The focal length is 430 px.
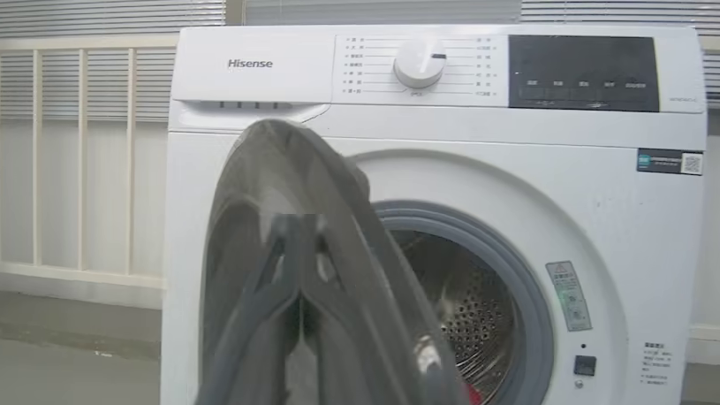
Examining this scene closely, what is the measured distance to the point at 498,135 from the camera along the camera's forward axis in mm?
490

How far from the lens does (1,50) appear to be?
4.064 feet

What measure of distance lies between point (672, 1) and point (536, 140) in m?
1.144

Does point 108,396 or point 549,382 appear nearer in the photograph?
point 549,382

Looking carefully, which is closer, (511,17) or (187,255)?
(187,255)

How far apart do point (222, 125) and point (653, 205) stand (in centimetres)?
47.8

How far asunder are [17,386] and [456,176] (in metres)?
1.292

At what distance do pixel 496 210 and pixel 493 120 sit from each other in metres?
0.101

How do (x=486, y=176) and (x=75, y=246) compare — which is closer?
(x=486, y=176)

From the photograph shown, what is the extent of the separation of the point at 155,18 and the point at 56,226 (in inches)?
30.78

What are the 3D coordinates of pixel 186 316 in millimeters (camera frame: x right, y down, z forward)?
(-215, 144, 518)

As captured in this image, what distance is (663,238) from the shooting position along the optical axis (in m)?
0.489

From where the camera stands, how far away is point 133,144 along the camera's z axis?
1296 mm

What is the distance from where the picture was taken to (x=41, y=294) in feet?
4.705

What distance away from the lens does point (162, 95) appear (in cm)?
129.2

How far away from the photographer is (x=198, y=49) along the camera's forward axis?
0.507 metres

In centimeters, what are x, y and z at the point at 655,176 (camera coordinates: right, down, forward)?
(30.6, -2.7, 48.5)

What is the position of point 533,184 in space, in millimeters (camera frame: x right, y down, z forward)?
(184, -19, 489)

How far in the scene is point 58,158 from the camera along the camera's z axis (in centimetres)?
131.1

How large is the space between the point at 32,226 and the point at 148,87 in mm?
630

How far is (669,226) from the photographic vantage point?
488 mm
